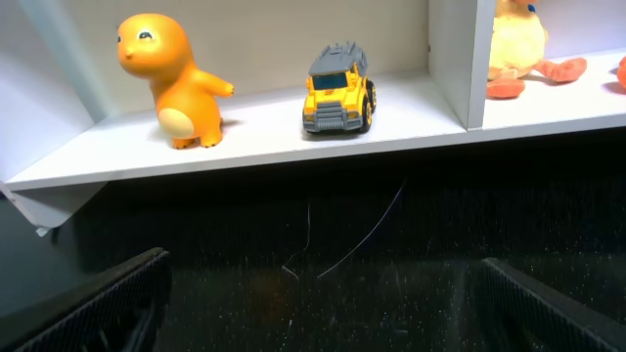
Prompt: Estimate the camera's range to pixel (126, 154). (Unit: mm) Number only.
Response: 382

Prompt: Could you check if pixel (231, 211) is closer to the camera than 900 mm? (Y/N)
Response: Y

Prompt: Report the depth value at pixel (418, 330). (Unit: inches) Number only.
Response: 9.0

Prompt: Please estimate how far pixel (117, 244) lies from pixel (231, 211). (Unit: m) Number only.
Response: 0.144

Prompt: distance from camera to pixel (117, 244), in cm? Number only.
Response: 38.8

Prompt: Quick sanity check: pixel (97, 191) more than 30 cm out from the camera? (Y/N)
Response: Y

